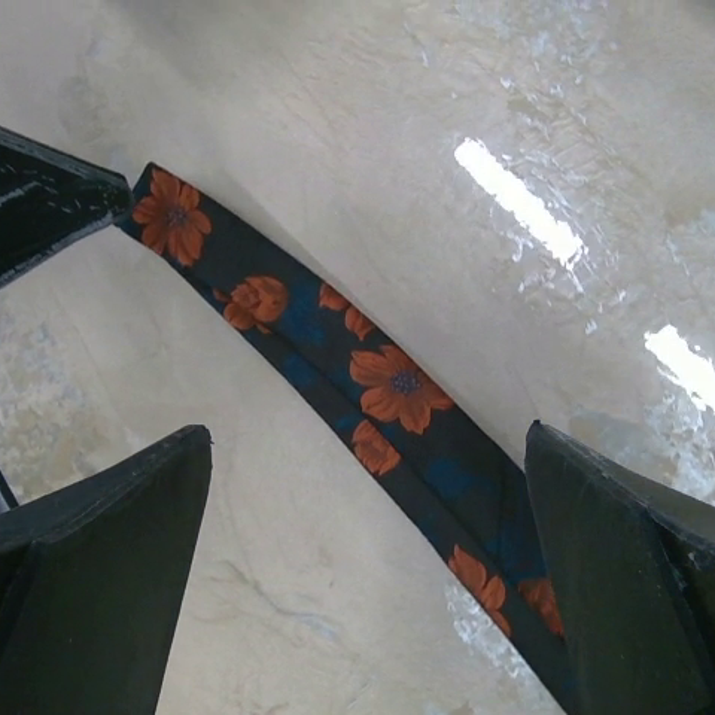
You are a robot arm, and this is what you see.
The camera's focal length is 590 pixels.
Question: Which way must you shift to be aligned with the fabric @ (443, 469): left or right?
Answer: right

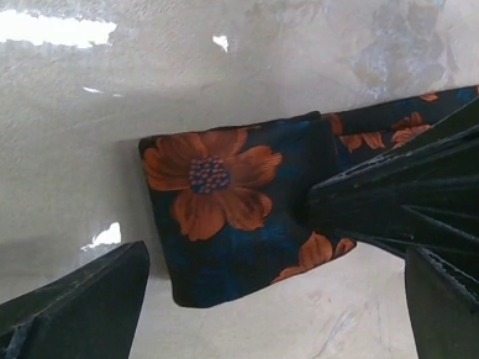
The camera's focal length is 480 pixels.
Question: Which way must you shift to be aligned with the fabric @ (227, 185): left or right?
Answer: left

